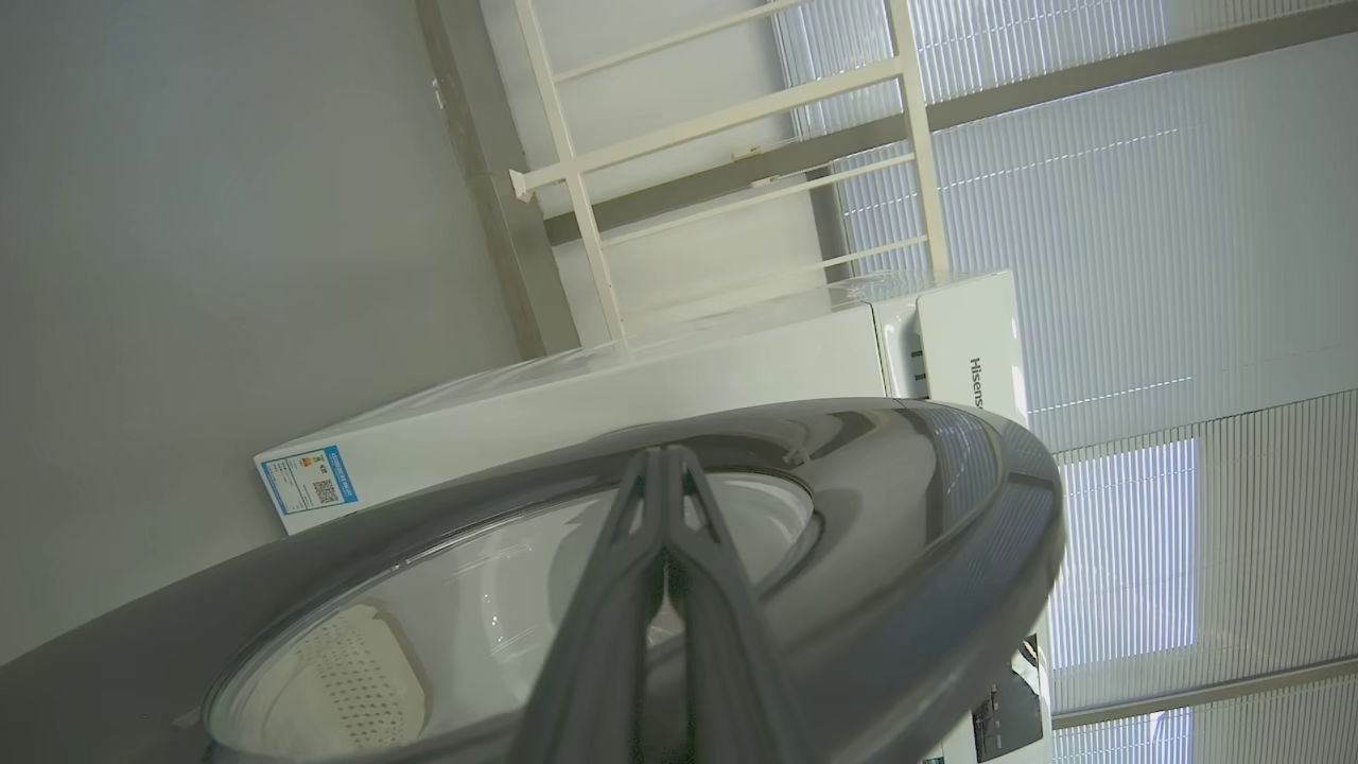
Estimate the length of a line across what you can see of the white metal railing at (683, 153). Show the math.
Physical span ≈ 82.3 cm
Opposite edges: (512, 177), (926, 121)
Apparent span = sqrt((926 - 512)^2 + (177 - 121)^2) = 418 px
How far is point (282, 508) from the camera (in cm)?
56.3
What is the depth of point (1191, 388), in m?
1.17
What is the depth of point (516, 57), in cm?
108.0
